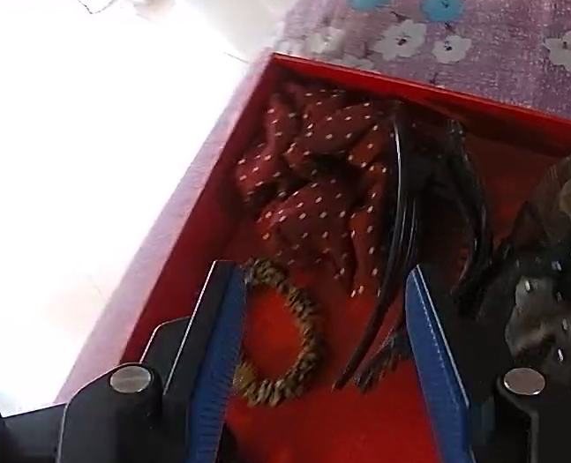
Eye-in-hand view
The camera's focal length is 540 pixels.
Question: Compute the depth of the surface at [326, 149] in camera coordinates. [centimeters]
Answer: Approximately 21.3 centimeters.

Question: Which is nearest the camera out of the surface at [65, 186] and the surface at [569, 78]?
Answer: Looks like the surface at [569, 78].

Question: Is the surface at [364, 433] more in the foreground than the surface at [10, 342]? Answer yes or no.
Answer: Yes

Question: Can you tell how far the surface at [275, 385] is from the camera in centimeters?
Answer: Roughly 21.9 centimeters.

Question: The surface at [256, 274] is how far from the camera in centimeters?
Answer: That's 23.9 centimeters.

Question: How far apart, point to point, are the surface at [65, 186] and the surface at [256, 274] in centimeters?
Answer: It comes to 180.0 centimeters.

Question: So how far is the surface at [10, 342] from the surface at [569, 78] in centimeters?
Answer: My estimate is 199.9 centimeters.

